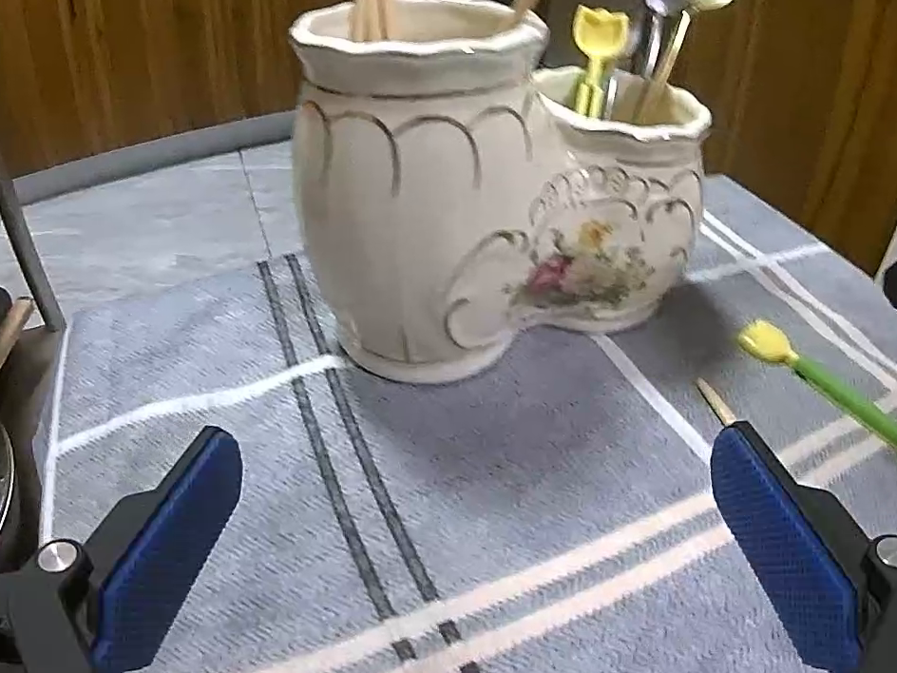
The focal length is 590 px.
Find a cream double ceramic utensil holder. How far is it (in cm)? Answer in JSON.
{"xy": [478, 200], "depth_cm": 17.8}
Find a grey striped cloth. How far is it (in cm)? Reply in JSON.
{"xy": [478, 599], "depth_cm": 15.7}
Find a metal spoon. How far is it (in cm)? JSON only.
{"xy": [655, 28], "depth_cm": 25.4}
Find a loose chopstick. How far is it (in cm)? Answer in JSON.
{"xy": [716, 398], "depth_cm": 22.4}
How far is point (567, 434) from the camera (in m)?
0.212
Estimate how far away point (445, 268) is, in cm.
18.7
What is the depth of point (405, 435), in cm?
20.9
